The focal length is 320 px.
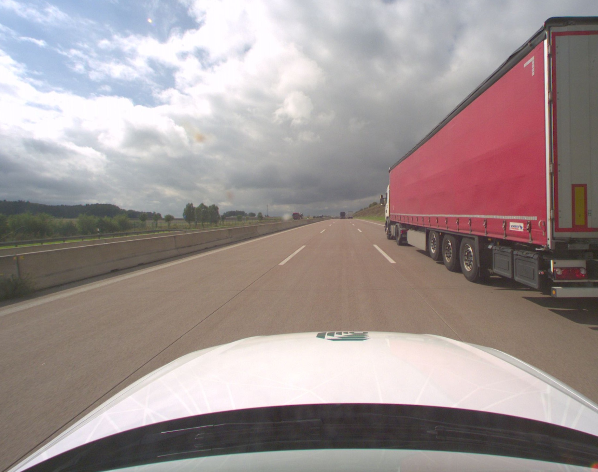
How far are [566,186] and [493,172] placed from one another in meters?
1.89

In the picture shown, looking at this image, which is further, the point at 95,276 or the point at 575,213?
the point at 95,276

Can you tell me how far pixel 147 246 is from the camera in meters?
11.7

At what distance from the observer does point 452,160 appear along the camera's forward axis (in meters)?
7.23

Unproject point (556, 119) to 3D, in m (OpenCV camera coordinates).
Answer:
(3.25, -1.44, 3.51)

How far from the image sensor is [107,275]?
9.33 metres

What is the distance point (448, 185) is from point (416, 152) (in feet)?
12.3

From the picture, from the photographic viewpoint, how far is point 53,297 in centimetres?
694

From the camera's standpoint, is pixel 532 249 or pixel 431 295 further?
pixel 431 295

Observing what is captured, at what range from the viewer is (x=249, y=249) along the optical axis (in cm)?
1469

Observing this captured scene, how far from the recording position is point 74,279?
337 inches

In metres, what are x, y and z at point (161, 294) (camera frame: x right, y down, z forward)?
(-2.67, 1.12, 6.77)

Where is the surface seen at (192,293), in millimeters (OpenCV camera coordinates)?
(-2043, 1106, 6681)

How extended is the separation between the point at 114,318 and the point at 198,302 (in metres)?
1.23

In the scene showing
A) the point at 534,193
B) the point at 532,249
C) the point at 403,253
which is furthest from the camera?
the point at 403,253

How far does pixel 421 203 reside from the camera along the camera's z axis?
10.5 metres

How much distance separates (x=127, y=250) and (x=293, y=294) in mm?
6884

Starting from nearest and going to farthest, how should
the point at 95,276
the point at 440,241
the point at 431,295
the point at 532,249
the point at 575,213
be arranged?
1. the point at 575,213
2. the point at 532,249
3. the point at 431,295
4. the point at 440,241
5. the point at 95,276

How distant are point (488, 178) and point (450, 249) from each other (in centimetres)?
279

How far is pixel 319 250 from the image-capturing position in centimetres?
1353

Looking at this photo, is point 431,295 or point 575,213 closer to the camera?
point 575,213

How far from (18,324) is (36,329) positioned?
582mm

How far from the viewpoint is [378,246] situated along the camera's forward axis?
47.4ft
